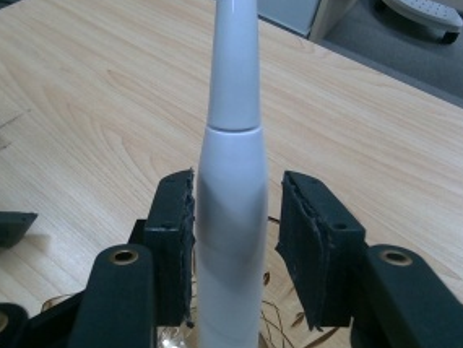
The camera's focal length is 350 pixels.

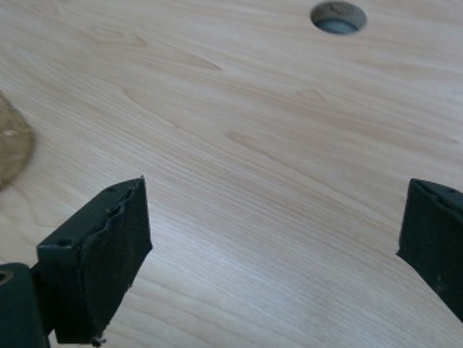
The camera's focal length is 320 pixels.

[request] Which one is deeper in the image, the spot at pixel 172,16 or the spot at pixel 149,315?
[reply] the spot at pixel 172,16
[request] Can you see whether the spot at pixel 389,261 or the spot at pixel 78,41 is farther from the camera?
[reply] the spot at pixel 78,41
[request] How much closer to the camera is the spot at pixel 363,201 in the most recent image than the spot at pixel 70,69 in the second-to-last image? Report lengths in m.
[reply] 0.138 m
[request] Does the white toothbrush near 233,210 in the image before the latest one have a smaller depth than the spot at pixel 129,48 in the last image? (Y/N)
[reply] Y
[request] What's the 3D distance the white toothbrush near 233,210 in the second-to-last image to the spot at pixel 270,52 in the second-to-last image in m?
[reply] around 0.317 m
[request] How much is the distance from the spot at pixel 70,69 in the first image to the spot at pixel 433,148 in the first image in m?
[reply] around 0.334 m
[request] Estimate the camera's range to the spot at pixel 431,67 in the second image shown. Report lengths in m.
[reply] around 0.236 m
